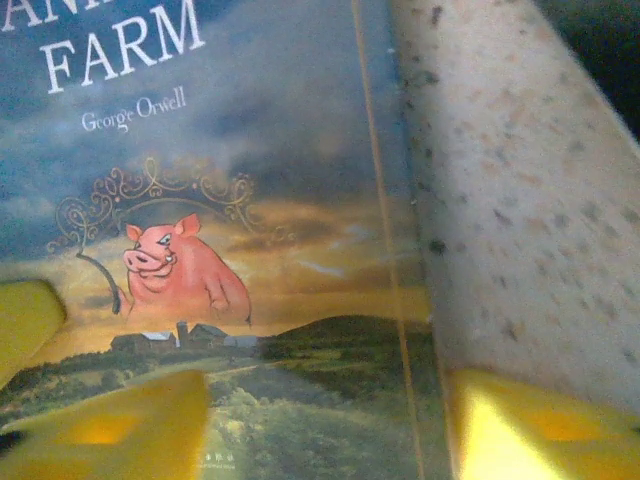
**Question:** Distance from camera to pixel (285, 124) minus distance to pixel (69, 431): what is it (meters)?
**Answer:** 0.028 m

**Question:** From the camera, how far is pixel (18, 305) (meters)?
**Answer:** 0.106 m

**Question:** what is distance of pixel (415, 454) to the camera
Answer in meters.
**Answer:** 0.094 m

